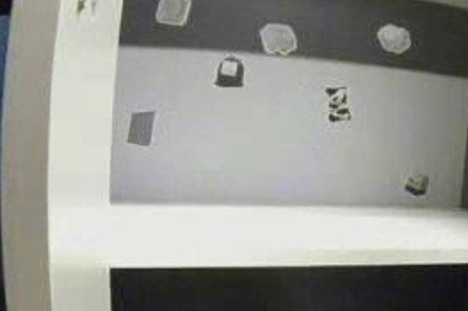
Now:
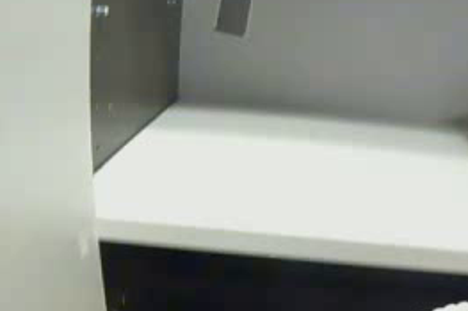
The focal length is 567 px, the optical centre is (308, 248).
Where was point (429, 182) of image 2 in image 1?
[313, 226]
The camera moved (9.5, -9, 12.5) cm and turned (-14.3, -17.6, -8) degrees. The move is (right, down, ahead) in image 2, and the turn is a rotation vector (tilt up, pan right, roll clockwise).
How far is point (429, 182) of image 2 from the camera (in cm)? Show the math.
In image 1: (313, 226)
Lens distortion: too large to triangulate
Depth ≈ 35.3 cm
